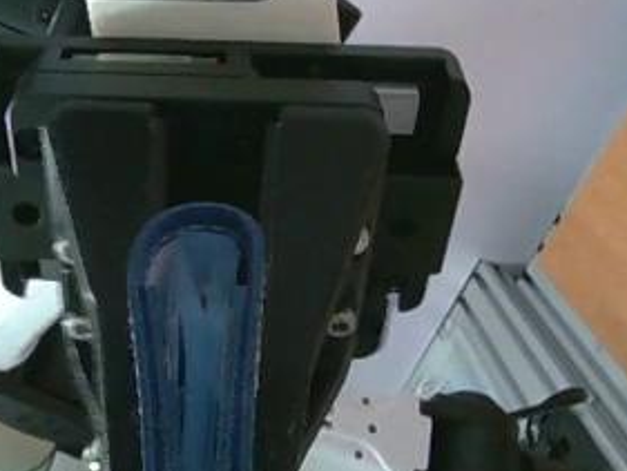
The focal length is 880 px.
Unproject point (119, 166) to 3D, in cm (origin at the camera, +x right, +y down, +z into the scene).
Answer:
(-3.3, -1.2, 14.4)

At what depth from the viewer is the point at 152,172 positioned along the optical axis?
0.145 m

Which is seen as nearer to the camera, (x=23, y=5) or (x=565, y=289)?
(x=23, y=5)

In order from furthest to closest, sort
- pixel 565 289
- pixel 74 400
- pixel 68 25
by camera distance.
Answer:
pixel 565 289, pixel 74 400, pixel 68 25

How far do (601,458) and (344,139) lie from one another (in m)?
0.547

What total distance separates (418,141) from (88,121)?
0.249 feet

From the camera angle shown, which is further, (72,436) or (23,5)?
(72,436)

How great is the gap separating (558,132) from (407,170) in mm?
681

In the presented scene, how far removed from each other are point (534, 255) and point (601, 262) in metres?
0.171

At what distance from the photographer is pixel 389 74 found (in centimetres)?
18.2

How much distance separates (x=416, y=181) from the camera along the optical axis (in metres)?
0.196

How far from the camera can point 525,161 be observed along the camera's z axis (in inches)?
33.44

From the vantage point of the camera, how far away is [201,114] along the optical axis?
15.0 cm

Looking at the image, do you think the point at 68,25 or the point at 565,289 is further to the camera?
the point at 565,289

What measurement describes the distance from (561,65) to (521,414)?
0.311m

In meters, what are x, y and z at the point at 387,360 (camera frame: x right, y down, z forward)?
(0.074, 0.129, 0.930)

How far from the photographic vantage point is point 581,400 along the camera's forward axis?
67.6cm

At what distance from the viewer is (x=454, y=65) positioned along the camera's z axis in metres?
0.184

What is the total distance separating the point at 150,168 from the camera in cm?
14.5

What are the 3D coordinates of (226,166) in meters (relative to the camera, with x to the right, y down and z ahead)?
(-0.015, -0.012, 0.153)

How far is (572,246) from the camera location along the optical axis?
2.526 feet

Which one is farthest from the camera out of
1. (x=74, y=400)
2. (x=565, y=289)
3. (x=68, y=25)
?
(x=565, y=289)

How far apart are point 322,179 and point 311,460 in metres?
0.419
